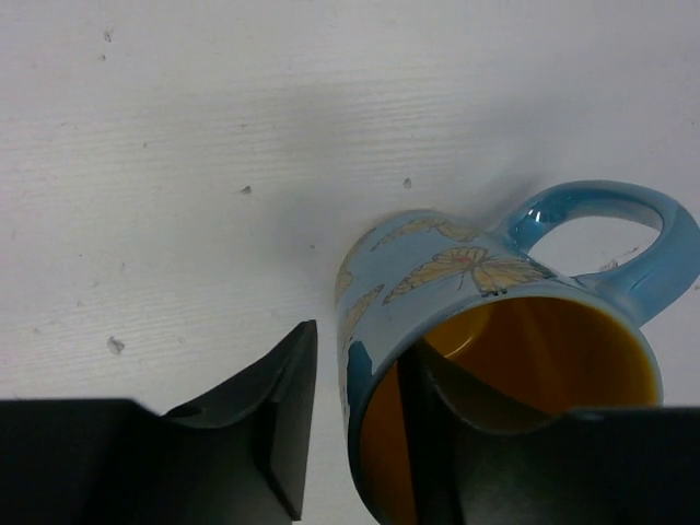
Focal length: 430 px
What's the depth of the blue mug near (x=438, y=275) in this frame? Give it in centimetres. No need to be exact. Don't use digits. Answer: Thirteen centimetres
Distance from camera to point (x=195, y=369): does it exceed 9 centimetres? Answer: Yes
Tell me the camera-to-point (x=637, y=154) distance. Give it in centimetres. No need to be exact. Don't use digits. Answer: Twenty-one centimetres
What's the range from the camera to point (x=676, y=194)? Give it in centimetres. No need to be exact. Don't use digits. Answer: Twenty-two centimetres
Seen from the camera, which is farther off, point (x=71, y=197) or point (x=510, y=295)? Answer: Point (x=71, y=197)
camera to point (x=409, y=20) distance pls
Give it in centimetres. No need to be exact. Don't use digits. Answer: Eighteen centimetres
